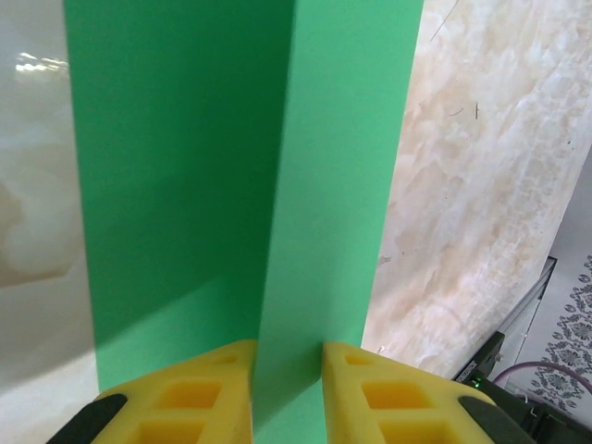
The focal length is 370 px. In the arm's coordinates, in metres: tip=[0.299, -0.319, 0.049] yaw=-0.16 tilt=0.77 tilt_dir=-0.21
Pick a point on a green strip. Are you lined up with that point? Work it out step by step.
Green strip: at (179, 79)
Where the gripper would land if lowered vertically: (293, 358)
Offset right in the picture ≈ -0.010 m
Offset up in the picture ≈ 0.066 m
Picture right, in the arm's axes = (cos(yaw), sin(yaw)) = (cos(-0.16), sin(-0.16)) = (0.987, -0.159)
Picture up, in the arm's axes = (-sin(yaw), cos(yaw)) = (0.159, 0.987)
Move = offset right × picture right + offset up × picture up = -0.010 × (0.987, -0.159) + 0.066 × (0.159, 0.987) = (0.001, 0.067) m
New position = tip + move = (0.299, -0.319) + (0.001, 0.067) = (0.300, -0.252) m
Length of the move = √(0.001² + 0.067²) = 0.067 m
Lined up (within 0.02 m)? 0.067 ≥ 0.02, so no
